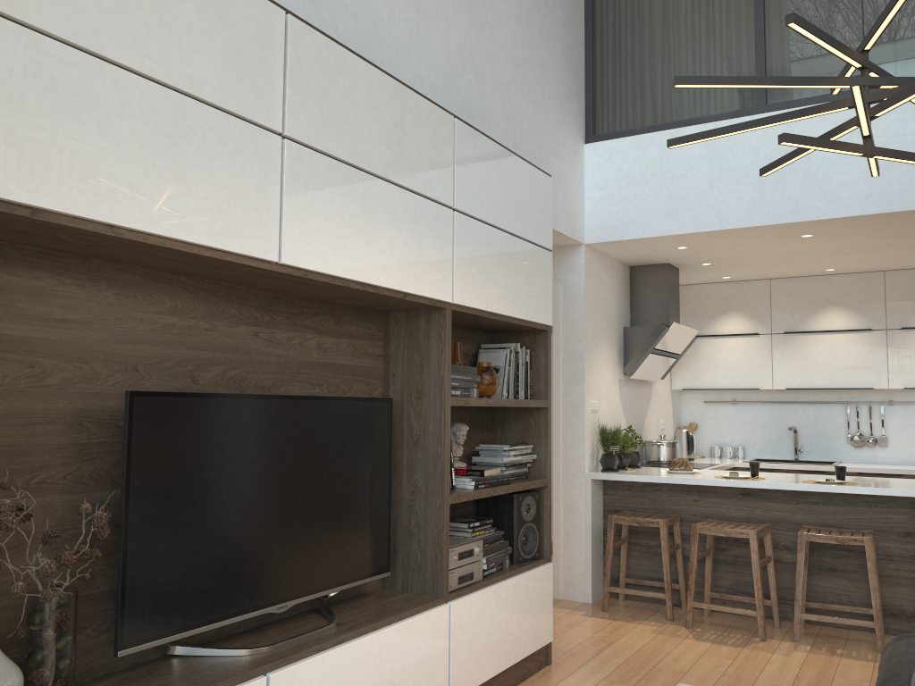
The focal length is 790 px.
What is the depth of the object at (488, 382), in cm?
373.6
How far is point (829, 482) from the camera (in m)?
4.694
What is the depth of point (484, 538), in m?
3.641
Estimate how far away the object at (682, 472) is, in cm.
534.2
